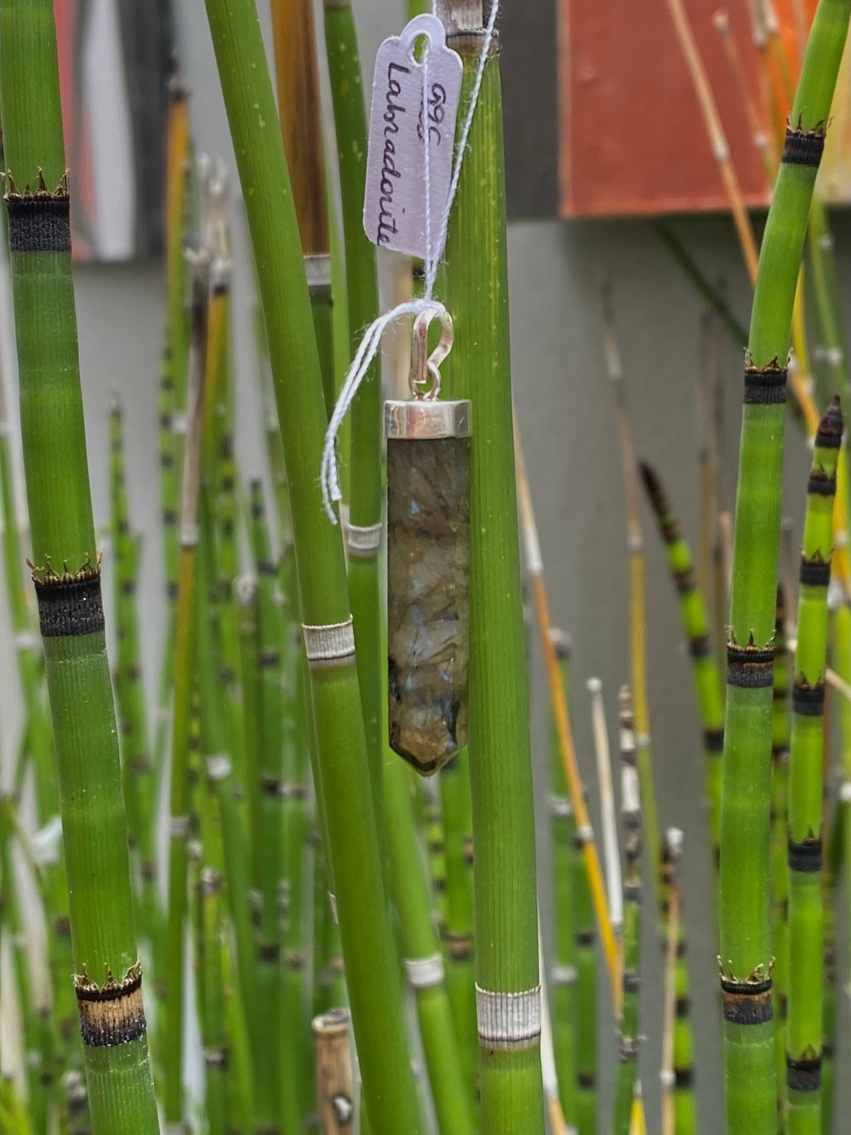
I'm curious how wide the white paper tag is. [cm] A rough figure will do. 1
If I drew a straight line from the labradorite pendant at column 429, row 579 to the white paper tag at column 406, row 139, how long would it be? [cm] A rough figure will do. 5
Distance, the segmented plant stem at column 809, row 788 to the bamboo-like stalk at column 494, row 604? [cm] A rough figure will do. 8
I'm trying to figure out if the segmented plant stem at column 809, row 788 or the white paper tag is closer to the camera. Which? white paper tag
